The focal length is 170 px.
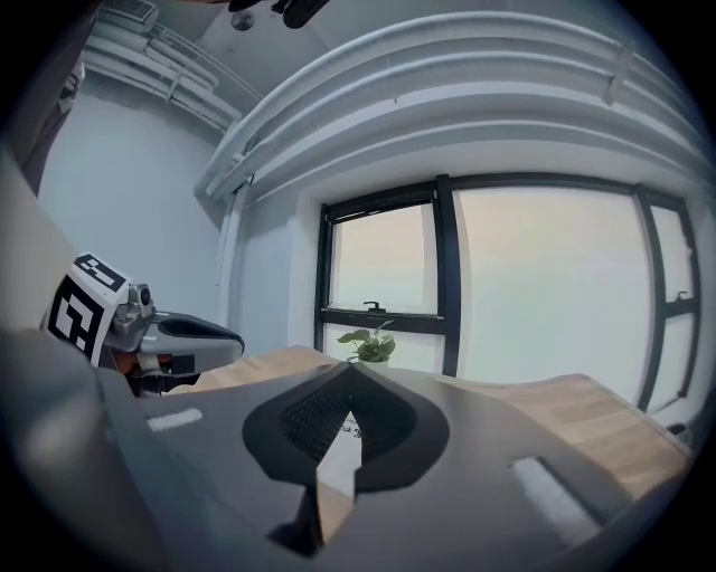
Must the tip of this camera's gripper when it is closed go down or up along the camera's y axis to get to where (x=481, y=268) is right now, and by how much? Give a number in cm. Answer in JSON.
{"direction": "up", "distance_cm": 13.5}

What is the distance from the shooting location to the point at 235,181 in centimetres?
109.2

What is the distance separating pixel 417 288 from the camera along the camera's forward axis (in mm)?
986

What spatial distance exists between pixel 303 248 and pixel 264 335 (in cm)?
70.2

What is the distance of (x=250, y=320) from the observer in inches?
49.22

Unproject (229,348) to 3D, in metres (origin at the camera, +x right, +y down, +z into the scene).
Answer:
(-0.124, 0.063, 0.136)

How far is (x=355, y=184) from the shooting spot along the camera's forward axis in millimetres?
1040

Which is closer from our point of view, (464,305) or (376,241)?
(464,305)

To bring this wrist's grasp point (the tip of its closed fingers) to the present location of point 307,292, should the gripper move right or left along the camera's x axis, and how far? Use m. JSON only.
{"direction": "left", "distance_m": 0.343}

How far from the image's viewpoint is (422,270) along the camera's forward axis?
3.213 ft

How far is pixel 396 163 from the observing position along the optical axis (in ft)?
2.686

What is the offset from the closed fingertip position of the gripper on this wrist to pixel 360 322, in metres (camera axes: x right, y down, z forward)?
(0.032, 0.204, 0.986)

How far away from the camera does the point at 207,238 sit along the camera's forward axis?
1.330m

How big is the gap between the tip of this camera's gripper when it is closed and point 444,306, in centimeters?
88.6

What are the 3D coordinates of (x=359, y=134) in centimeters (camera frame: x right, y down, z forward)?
(1.7, -91.8, 84.2)

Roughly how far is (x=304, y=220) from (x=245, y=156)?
2.248 ft

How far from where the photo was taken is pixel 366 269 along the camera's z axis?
3.785ft

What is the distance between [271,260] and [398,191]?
40.29 inches

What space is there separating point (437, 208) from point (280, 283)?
3.644ft

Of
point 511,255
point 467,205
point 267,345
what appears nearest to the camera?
point 511,255

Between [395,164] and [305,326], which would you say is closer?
[395,164]

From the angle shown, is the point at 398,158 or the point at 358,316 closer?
the point at 398,158

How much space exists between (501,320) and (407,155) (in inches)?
39.79

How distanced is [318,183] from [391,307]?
0.948 meters

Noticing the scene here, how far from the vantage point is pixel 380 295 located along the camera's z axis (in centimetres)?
109.4

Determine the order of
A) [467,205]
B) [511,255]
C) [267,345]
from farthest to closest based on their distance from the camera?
[267,345] → [467,205] → [511,255]

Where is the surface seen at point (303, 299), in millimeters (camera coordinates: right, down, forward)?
(-366, 114, 1128)
